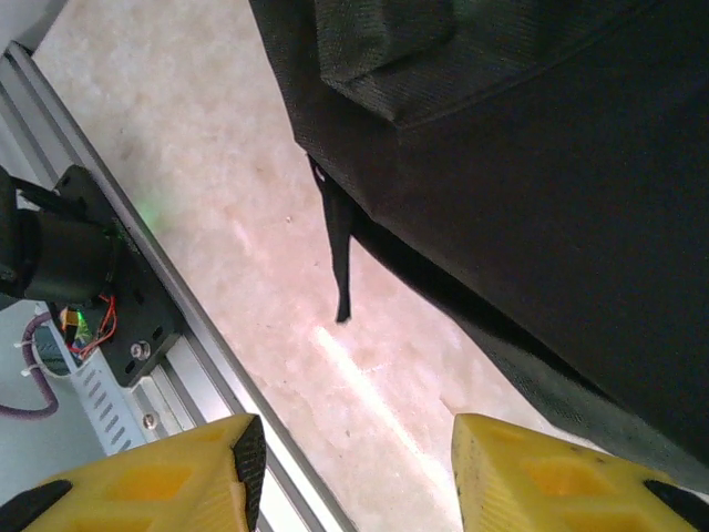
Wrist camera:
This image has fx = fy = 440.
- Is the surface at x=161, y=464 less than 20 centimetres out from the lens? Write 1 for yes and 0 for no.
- 1
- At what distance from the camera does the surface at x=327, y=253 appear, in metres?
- Approx. 0.266 metres.
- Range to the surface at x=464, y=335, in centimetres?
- Approx. 22.5 centimetres.
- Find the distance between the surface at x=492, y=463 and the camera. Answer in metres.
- Approx. 0.069 metres.
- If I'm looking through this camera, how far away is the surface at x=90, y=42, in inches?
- Approx. 16.0 inches.
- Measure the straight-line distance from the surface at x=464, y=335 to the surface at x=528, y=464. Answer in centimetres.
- Approx. 15.8 centimetres.
